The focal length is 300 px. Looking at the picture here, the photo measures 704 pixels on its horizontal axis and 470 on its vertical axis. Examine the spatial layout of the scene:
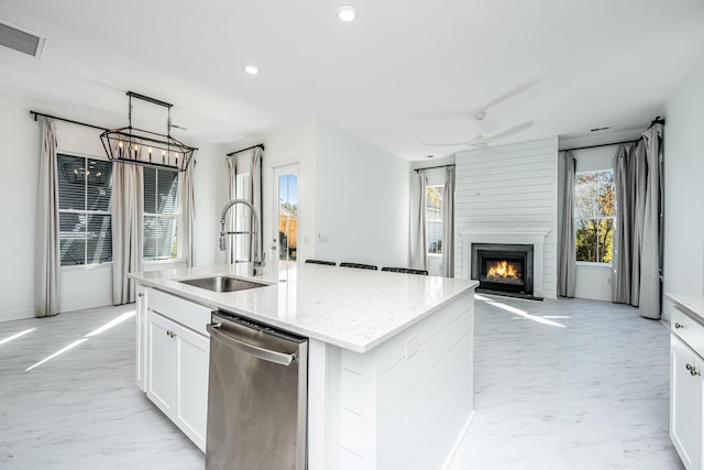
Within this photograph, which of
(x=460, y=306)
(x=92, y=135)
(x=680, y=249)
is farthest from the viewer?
(x=92, y=135)

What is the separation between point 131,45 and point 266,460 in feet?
11.6

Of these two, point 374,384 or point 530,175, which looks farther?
point 530,175

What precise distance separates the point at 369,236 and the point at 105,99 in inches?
175

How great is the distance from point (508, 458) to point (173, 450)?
6.25 ft

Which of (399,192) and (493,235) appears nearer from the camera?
(493,235)

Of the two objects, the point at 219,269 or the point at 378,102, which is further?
the point at 378,102

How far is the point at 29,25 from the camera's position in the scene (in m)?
2.55

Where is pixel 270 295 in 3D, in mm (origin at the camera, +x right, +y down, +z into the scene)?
(-438, 323, 1616)

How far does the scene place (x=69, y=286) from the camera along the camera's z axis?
4.54m

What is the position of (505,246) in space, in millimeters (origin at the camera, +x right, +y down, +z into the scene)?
(2944, 211, 5805)

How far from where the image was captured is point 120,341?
3377 millimetres

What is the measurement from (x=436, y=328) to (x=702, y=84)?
13.3 ft

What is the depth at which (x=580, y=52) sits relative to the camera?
287cm

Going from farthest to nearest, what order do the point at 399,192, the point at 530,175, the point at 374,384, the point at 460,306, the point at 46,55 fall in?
the point at 399,192
the point at 530,175
the point at 46,55
the point at 460,306
the point at 374,384

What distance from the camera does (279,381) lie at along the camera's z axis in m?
1.15

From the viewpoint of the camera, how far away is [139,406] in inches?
85.1

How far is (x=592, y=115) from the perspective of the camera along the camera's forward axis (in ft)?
14.4

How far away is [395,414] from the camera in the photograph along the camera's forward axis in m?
1.16

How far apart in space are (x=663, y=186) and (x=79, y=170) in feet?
27.7

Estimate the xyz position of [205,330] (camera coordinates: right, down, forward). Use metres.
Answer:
(-0.76, 0.49, 1.56)

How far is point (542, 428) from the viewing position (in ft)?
6.44

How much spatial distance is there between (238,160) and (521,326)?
18.5ft
